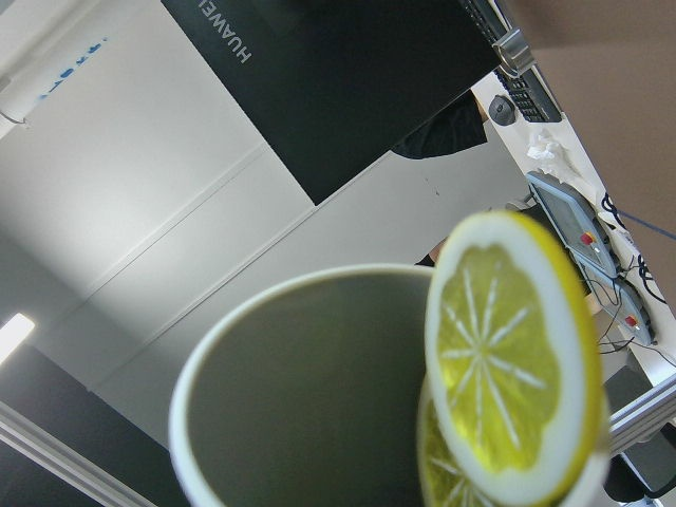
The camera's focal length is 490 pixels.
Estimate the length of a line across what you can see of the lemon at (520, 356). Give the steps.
Physical size: about 4.3 cm
Edges: (428, 372), (594, 345)
Apparent size = sqrt((594 - 428)^2 + (372 - 345)^2) = 168 px
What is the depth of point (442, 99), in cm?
66.2
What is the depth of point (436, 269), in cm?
13.0
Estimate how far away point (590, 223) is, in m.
1.133
